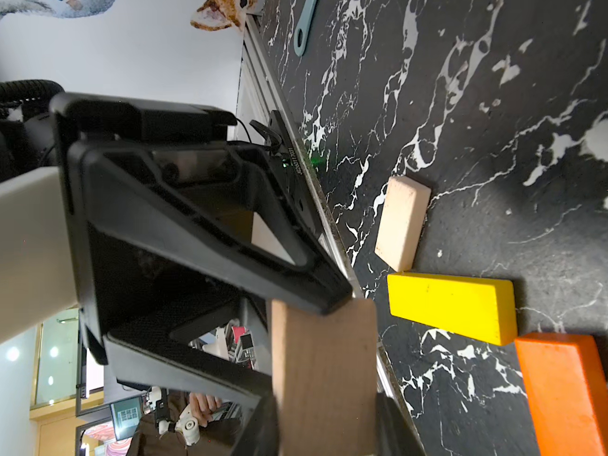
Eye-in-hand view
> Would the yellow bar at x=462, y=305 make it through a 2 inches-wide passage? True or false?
true
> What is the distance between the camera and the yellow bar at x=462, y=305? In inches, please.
about 7.1 inches
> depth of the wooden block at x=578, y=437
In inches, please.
about 5.2 inches
